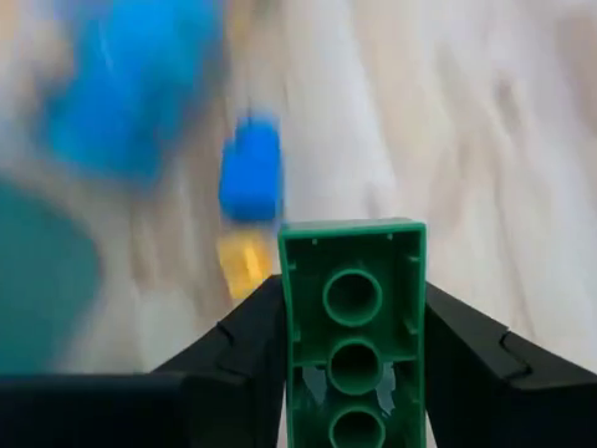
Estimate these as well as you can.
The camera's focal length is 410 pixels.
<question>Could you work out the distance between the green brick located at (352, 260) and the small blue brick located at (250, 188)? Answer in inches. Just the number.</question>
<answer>5.8</answer>
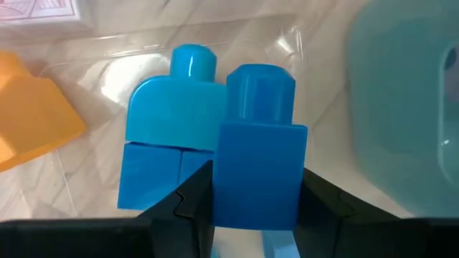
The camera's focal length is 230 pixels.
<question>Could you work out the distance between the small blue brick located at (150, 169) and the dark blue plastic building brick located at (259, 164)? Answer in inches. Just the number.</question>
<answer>3.0</answer>
